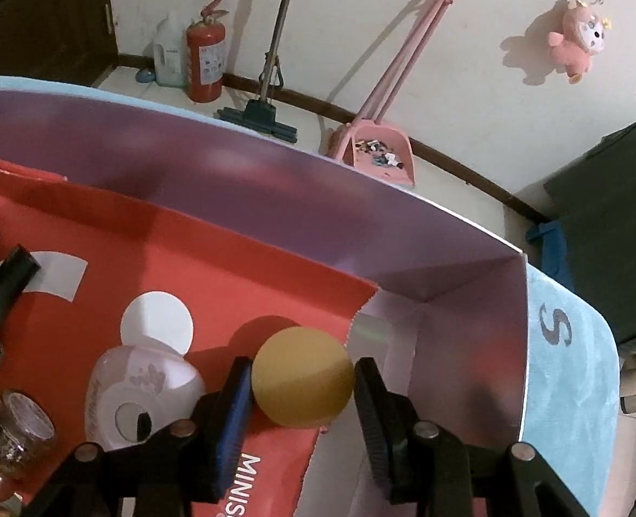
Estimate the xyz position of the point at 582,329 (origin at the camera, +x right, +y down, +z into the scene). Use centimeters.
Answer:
(21.1, 5.1, 19.8)

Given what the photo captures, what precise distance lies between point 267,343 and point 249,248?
0.114 feet

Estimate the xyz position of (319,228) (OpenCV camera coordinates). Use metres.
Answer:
(0.001, -0.011, 0.118)

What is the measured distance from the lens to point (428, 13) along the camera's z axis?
68.6 cm

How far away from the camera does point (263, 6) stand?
0.80m

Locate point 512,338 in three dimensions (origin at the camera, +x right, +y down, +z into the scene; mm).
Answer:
(64, 25, 94)

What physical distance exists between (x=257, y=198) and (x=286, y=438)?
92 mm

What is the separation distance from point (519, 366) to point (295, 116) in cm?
118.1

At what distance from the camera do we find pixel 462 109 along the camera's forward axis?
3.212 feet

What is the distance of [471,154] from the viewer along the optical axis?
113.8 centimetres

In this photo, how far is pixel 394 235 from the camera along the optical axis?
11.3 centimetres

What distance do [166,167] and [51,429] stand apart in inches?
4.50

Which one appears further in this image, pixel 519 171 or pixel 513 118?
pixel 519 171

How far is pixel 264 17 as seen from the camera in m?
0.84

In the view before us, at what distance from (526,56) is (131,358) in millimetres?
1124

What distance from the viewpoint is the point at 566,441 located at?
15.8 cm

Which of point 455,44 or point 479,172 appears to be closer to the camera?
point 455,44

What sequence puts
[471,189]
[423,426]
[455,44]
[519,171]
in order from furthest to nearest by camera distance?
[471,189]
[519,171]
[455,44]
[423,426]

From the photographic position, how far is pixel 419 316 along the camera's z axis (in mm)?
153

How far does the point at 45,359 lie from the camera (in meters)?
0.10

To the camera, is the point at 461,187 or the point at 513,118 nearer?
the point at 513,118

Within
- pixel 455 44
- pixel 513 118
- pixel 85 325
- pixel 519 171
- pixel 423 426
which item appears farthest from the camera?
pixel 519 171

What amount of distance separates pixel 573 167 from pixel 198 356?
141.0cm
